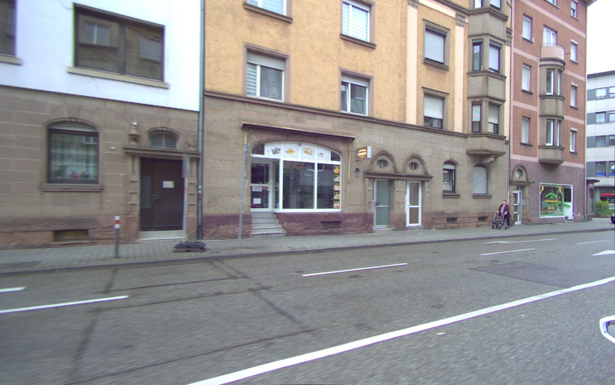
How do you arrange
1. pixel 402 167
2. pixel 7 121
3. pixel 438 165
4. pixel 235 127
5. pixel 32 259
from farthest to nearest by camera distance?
pixel 438 165
pixel 402 167
pixel 235 127
pixel 7 121
pixel 32 259

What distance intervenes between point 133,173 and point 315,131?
6.61m

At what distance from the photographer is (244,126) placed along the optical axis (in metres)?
11.4

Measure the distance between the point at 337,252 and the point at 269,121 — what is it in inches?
218

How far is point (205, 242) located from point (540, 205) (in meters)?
26.3

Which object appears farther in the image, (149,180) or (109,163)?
(149,180)

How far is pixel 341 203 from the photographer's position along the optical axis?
1356cm

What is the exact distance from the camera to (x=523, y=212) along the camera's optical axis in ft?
67.0

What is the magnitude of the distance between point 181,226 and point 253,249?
10.3ft

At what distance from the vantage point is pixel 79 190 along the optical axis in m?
9.00

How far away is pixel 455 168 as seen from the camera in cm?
1734

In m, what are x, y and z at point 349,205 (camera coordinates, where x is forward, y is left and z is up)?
(13.67, -1.73, -0.43)

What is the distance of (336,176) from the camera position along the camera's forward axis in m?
13.6

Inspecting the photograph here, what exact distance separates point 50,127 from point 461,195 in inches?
706

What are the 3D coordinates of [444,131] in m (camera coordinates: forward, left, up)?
(16.61, -7.10, 3.23)

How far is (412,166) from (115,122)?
1273cm

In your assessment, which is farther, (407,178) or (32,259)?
(407,178)

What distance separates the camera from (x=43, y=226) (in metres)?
8.55

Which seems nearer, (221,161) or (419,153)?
(221,161)

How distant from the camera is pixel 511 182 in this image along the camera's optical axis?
2011cm

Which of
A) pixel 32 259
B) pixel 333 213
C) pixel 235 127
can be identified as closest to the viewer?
pixel 32 259

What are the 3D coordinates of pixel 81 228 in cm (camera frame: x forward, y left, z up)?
(913, 662, -93)

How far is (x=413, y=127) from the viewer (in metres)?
15.6
